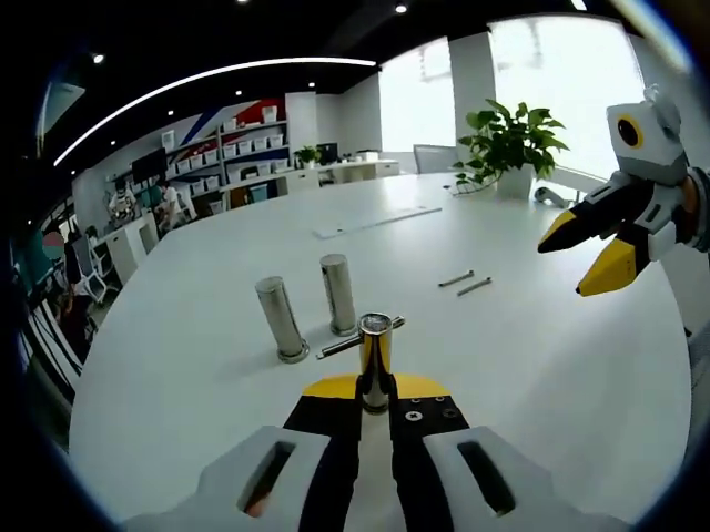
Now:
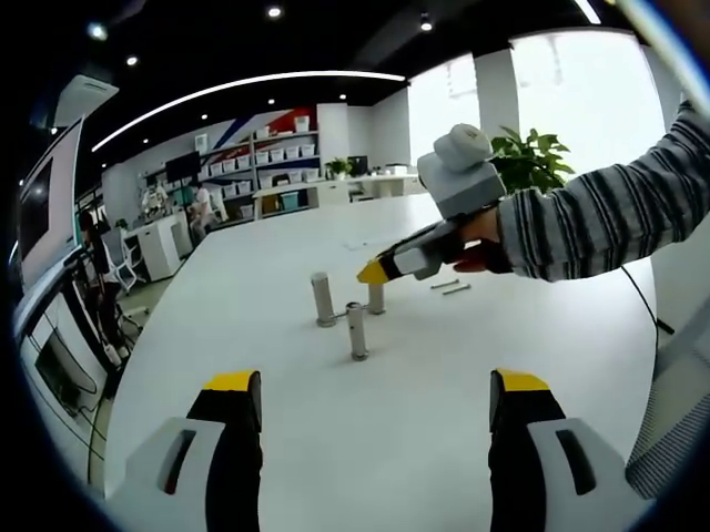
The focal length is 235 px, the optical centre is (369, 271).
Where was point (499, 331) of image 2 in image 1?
[545, 344]
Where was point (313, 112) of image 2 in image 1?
[281, 102]
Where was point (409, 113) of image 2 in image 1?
[380, 99]
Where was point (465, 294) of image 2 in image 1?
[487, 290]
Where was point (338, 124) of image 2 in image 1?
[307, 113]
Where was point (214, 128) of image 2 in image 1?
[181, 123]
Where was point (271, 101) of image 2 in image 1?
[238, 92]
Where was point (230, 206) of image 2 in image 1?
[198, 203]
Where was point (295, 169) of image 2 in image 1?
[264, 160]
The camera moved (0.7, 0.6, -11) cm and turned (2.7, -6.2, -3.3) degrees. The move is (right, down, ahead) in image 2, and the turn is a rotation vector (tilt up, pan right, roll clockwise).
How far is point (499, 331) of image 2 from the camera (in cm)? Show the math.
In image 1: (545, 344)
Lens distortion: too large to triangulate
Estimated depth ≈ 24.2 cm
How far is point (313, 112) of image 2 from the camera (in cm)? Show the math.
In image 1: (281, 102)
Lens distortion: too large to triangulate
Estimated depth ≈ 464.5 cm
